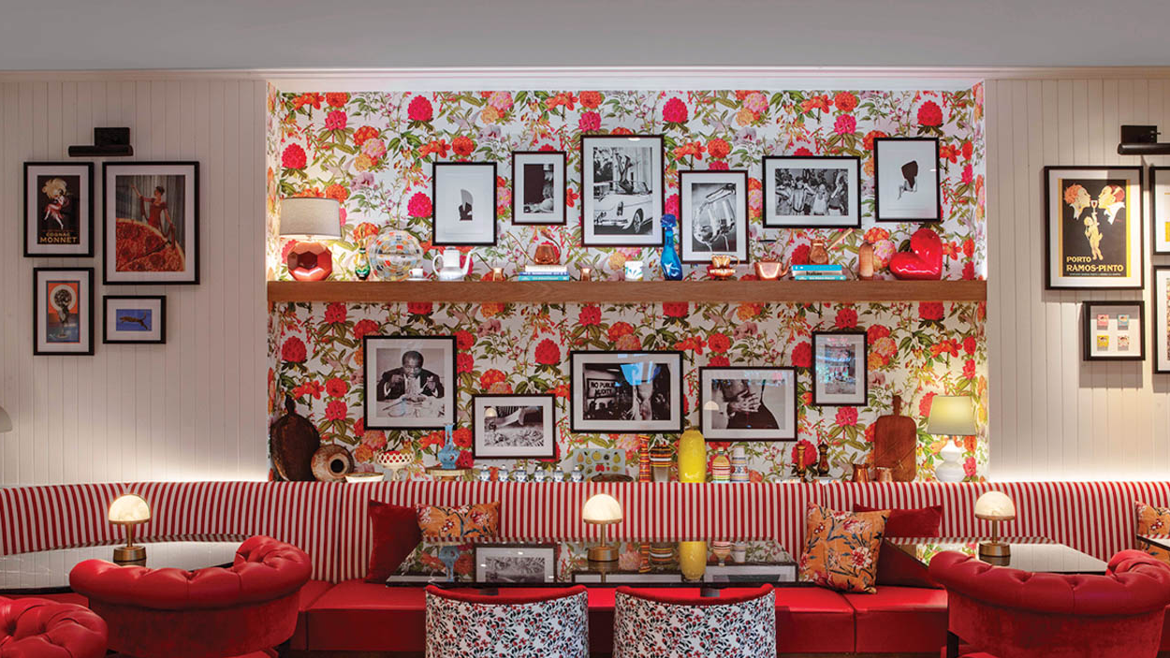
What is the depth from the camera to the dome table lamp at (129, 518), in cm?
383.4
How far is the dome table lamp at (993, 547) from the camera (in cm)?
414.8
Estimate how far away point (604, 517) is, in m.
4.008
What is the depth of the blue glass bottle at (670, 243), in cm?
548.0
